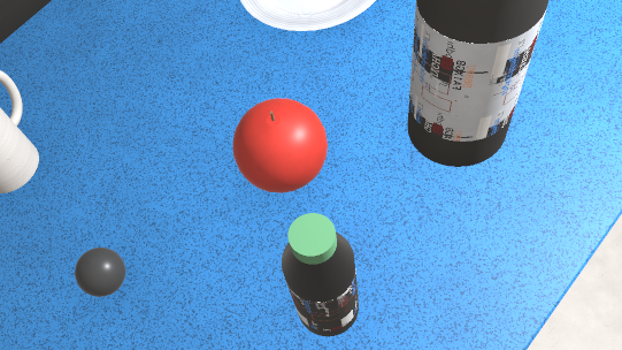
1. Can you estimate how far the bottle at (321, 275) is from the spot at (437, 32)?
around 185 mm
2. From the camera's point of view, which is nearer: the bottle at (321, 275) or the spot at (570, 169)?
the bottle at (321, 275)
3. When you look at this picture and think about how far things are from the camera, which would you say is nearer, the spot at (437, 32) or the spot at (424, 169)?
the spot at (437, 32)
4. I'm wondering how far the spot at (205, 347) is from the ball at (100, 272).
around 107 mm
